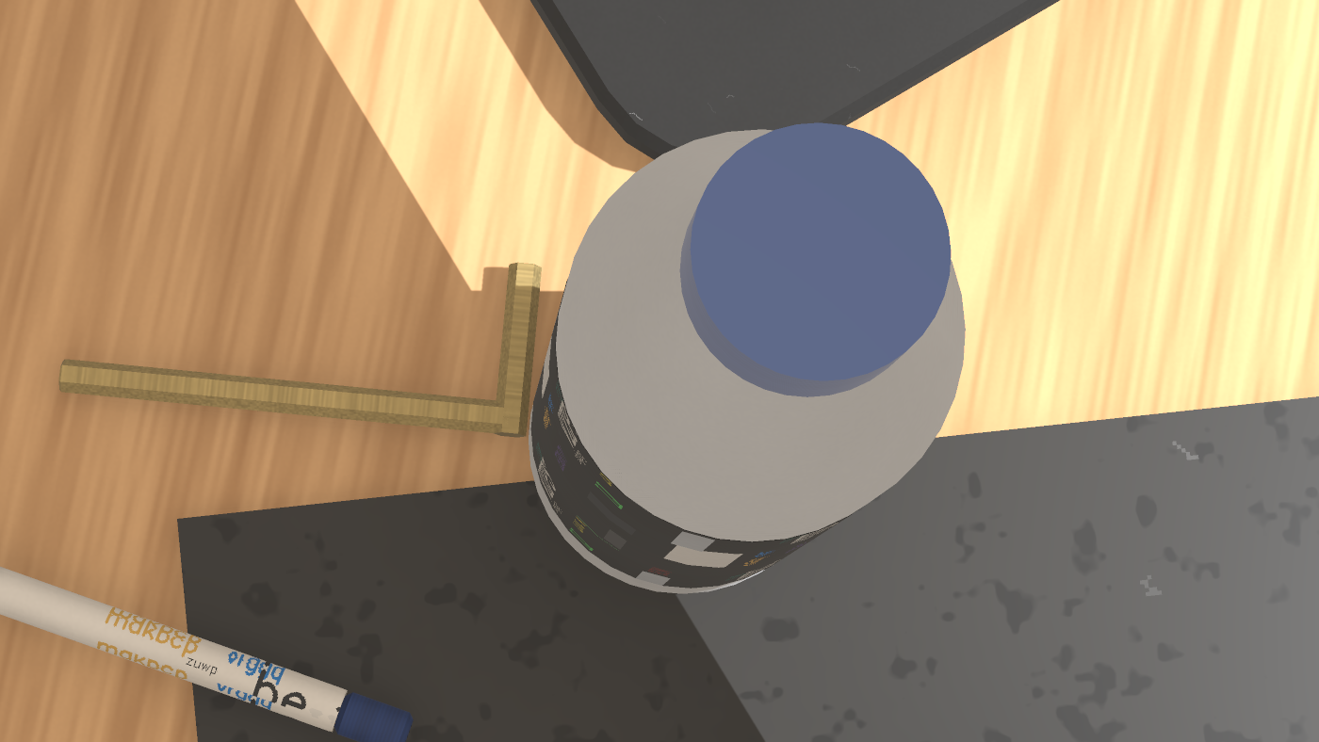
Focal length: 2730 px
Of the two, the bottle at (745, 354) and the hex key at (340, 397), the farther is the hex key.
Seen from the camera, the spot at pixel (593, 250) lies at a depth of 0.36 meters.
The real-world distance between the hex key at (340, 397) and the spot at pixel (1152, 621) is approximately 0.15 meters.
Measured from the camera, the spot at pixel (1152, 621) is 0.48 meters away.
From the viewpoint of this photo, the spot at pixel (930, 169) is 0.50 meters away.
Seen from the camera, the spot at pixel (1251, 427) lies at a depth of 0.49 meters.
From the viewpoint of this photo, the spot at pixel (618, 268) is 0.35 meters away.
